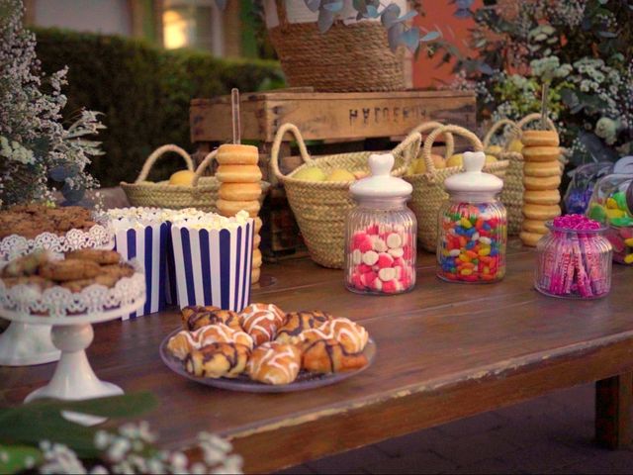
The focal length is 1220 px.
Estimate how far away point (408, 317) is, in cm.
178.3
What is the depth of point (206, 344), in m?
1.522
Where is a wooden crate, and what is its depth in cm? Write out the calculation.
Pixel: (320, 126)
Edge pixels: (198, 155), (475, 100)
Size in the image = √((475 - 198)² + (155 - 100)²) = 282 px
Real size ≈ 53.0 cm
Distance = focal length · real size / size in the image = 1220 · 53.0 / 282 = 229.3 cm
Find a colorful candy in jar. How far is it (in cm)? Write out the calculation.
Pixel: (472, 226)
Edge pixels: (470, 282), (475, 152)
Size in the image = √((475 - 470)² + (282 - 152)²) = 130 px
Real size ≈ 20.8 cm
Distance = focal length · real size / size in the image = 1220 · 20.8 / 130 = 195.2 cm
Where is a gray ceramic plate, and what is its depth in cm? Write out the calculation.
Pixel: (257, 386)
Edge pixels: (164, 362), (364, 370)
Size in the image = √((364 - 164)² + (370 - 362)²) = 200 px
Real size ≈ 24.6 cm
Distance = focal length · real size / size in the image = 1220 · 24.6 / 200 = 150.1 cm
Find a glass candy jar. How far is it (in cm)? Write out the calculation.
Pixel: (380, 233)
Edge pixels: (379, 294), (382, 154)
Size in the image = √((382 - 379)² + (294 - 154)²) = 140 px
Real size ≈ 21.6 cm
Distance = focal length · real size / size in the image = 1220 · 21.6 / 140 = 188.2 cm
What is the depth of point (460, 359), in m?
1.600
